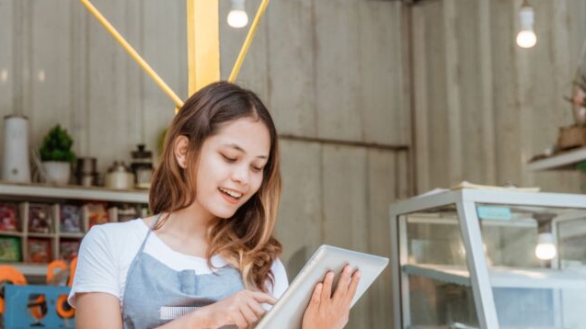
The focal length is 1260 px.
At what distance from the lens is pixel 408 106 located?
928 centimetres

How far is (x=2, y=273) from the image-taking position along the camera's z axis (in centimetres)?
629

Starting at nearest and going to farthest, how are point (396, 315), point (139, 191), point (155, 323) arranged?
point (155, 323)
point (396, 315)
point (139, 191)

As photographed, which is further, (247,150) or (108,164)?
(108,164)

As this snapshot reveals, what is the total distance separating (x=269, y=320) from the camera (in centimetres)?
218

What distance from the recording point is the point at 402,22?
9.33m

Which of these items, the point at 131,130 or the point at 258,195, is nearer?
the point at 258,195

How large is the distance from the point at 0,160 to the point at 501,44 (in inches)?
133

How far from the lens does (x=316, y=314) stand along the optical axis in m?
2.27

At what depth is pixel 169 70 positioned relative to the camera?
8400 millimetres

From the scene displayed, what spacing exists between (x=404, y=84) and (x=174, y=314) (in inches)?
282

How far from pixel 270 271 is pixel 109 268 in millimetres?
329

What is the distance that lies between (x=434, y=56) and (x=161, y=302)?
7.04 metres

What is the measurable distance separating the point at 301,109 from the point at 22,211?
218 cm

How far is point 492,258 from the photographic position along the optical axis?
556cm

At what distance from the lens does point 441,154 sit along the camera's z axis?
8984 millimetres

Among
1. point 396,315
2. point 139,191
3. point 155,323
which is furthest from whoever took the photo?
point 139,191

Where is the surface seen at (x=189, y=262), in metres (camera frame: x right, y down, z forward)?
(-0.19, 0.18, 2.34)

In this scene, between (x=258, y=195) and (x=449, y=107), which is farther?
(x=449, y=107)

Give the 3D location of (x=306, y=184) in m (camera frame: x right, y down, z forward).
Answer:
(0.10, 0.14, 8.80)

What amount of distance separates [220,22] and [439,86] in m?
1.64

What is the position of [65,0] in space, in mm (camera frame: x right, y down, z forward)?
(-1437, -1039, 8111)

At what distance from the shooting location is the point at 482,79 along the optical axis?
8680 millimetres
